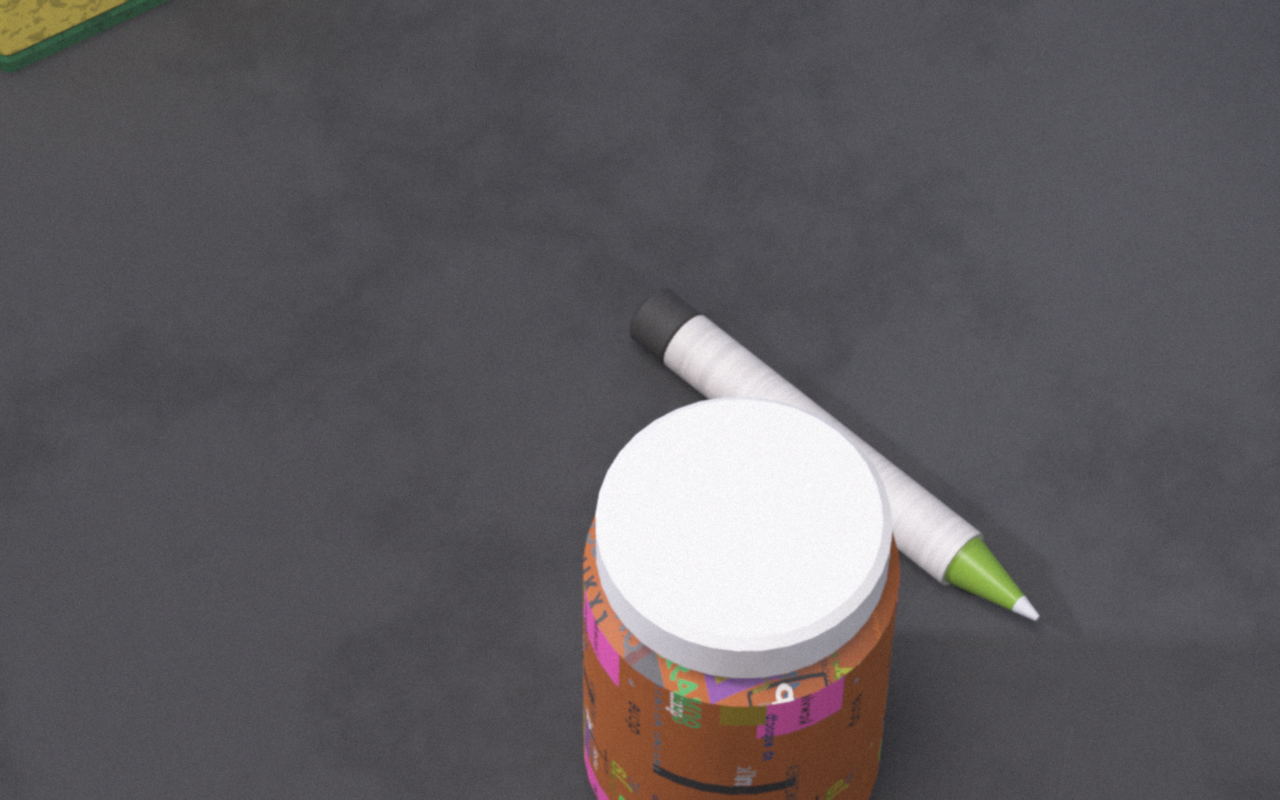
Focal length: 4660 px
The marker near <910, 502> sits 1.030 m from the camera.
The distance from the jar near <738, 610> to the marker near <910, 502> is 0.123 m.
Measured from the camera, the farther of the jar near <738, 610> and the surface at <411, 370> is the surface at <411, 370>.
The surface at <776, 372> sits 1.065 m from the camera.
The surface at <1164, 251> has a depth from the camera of 1.084 m.
